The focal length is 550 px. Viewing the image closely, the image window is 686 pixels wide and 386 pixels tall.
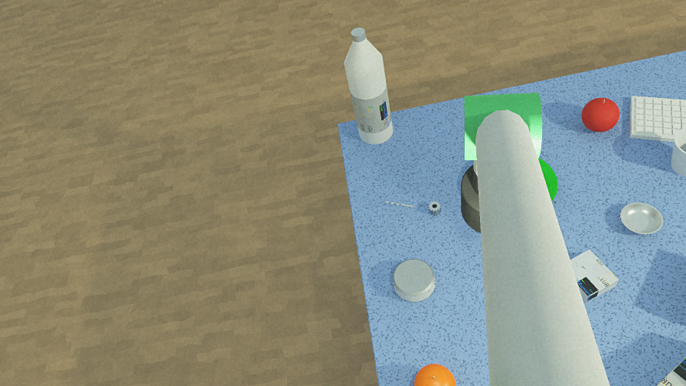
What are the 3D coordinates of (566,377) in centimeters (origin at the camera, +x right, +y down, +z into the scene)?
(8.6, 7.1, 21.1)

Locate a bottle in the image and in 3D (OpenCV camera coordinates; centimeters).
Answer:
(368, 89), at (5.9, -23.6, 125.6)

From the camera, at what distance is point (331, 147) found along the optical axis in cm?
238.1

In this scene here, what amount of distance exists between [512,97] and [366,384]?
1400mm

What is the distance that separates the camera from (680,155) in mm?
1145

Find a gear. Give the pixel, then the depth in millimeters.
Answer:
[434, 208], 1224 millimeters

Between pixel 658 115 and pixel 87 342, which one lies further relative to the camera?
pixel 87 342

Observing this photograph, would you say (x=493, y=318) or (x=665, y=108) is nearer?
(x=493, y=318)

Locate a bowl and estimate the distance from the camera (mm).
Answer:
(641,218), 1136 mm

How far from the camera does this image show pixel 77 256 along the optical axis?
7.404 feet

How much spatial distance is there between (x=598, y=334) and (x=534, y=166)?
74.9 centimetres

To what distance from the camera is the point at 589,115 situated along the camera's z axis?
4.131ft

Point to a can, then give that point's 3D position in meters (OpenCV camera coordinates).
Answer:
[413,280], at (0.143, 0.177, 1.105)

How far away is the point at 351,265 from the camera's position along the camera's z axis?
2004 mm

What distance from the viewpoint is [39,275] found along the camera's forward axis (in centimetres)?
223.0

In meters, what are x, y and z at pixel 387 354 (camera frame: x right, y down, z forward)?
(0.086, 0.312, 1.057)

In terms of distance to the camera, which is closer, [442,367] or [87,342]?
[442,367]

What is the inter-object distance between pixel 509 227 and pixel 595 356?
10.2 cm

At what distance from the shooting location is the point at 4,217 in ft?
8.10

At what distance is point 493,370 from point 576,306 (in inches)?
2.06

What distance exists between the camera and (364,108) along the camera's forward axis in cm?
130.3
